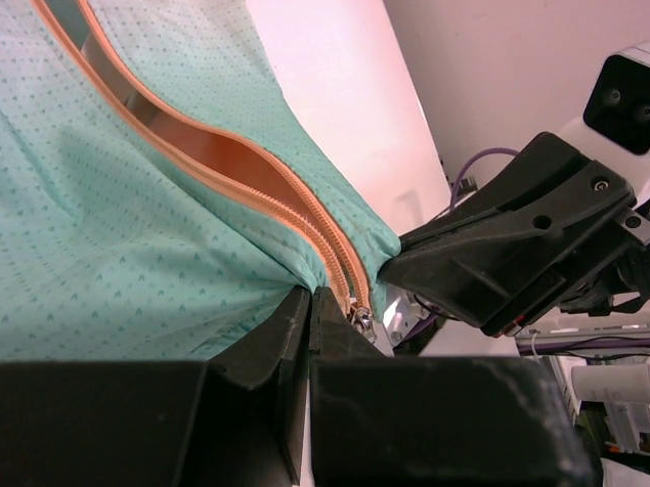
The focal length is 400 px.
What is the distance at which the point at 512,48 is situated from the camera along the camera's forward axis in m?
0.574

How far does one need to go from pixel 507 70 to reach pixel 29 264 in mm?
633

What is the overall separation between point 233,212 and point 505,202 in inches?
5.31

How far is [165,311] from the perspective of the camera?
0.510 feet

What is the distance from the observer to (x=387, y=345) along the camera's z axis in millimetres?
429

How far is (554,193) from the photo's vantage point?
19.5 centimetres

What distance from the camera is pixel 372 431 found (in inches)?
1.19

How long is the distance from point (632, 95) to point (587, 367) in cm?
91.6

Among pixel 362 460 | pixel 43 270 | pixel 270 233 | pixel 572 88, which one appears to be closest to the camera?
pixel 362 460

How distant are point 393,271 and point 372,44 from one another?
1.659 feet

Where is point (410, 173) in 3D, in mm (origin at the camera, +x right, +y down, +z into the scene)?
(124, -100, 570)

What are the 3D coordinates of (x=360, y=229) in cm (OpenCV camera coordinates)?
(1.6, -0.6, 17.8)

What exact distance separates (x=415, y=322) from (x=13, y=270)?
0.387 metres

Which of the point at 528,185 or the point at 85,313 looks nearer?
the point at 85,313

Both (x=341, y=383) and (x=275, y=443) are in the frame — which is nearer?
(x=341, y=383)

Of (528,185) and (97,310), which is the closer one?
(97,310)

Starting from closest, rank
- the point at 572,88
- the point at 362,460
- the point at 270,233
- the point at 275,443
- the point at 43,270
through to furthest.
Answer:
the point at 362,460 < the point at 275,443 < the point at 270,233 < the point at 43,270 < the point at 572,88

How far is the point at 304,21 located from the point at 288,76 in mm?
97

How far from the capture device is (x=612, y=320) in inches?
24.48

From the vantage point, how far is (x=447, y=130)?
0.672 metres

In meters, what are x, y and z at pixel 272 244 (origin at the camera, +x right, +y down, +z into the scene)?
(-0.019, 0.000, 0.150)

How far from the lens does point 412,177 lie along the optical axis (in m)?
0.569

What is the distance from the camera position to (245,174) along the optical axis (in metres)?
0.193
